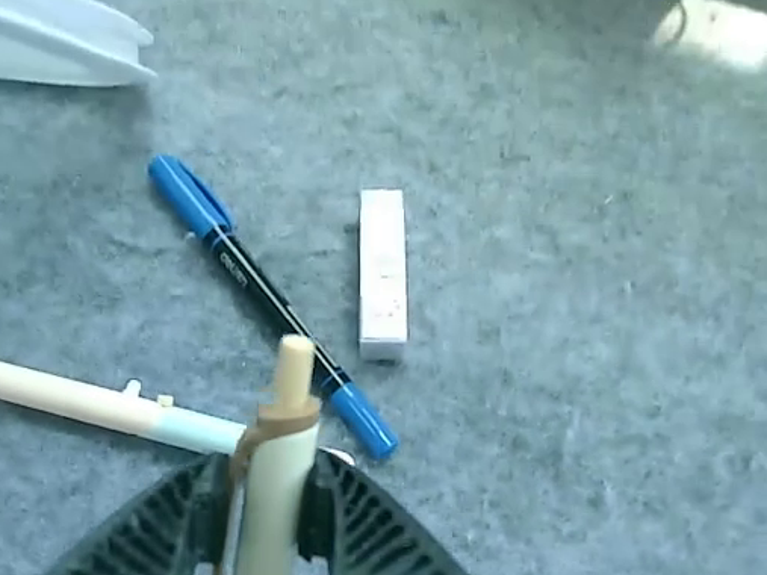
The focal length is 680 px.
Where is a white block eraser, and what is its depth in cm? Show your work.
Position in the image: (381, 206)
Opposite edges: (383, 189), (383, 359)
Apparent size = 359 - 189 = 170 px
True size ~ 6.1 cm
Distance = focal length * true size / apparent size = 680 * 6.1 / 170 = 24.4 cm
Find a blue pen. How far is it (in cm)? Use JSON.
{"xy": [186, 192], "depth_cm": 24.8}
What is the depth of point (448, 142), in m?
0.266
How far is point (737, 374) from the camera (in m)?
0.225
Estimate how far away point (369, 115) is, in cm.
27.2
